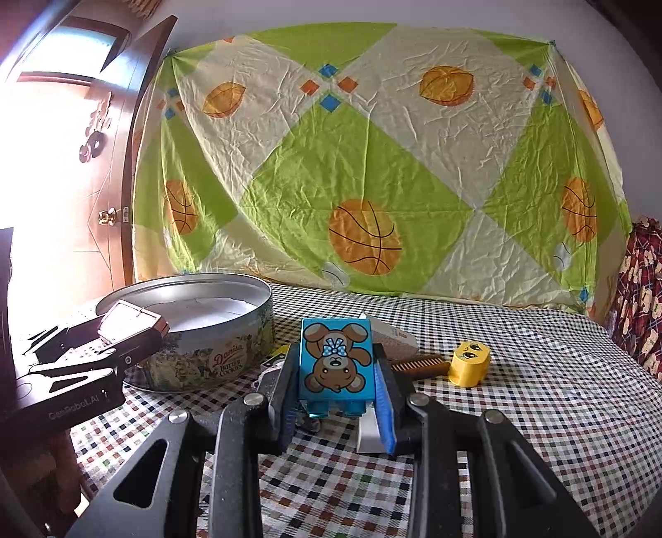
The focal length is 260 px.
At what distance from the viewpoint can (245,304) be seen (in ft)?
1.367

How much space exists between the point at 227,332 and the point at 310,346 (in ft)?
0.497

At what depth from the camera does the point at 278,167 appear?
1.691ft

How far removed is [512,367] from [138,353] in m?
0.386

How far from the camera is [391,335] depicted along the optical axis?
0.940 ft

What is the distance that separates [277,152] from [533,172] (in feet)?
1.919

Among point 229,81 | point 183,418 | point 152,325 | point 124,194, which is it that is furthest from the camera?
point 124,194

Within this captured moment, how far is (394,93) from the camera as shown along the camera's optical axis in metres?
0.426

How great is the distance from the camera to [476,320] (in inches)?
16.39

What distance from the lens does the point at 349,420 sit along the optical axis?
0.193m

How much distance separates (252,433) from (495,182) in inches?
22.61

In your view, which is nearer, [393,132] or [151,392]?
[151,392]

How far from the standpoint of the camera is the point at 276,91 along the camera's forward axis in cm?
47.1

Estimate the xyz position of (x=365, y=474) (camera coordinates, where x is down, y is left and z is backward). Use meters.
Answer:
(0.129, -0.022, -0.136)

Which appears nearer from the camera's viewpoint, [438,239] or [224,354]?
[224,354]

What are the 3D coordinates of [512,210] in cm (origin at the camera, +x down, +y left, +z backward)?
(-16.0, -38.1, -42.8)

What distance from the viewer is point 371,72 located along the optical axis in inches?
16.58

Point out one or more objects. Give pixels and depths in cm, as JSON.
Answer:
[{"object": "tin", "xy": [215, 352], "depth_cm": 21.7}]
